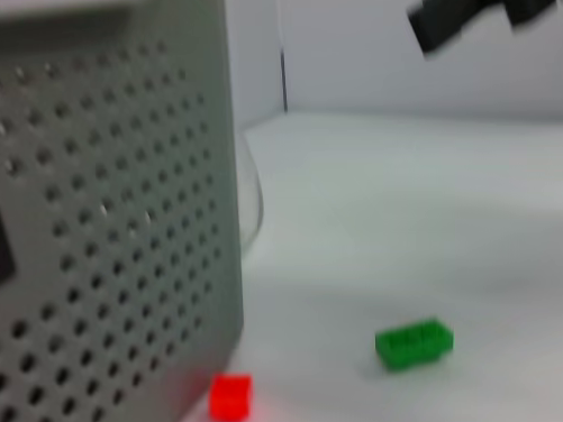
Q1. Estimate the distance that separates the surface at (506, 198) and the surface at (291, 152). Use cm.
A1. Around 22.9 cm.

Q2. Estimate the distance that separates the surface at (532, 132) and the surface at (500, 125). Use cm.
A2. Around 4.4 cm.

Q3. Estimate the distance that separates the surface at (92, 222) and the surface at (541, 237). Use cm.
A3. Around 30.7 cm.

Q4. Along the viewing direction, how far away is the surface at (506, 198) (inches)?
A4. Around 19.5 in.

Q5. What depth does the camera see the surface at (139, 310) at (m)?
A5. Around 0.230 m.

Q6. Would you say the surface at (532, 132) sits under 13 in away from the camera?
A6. No.

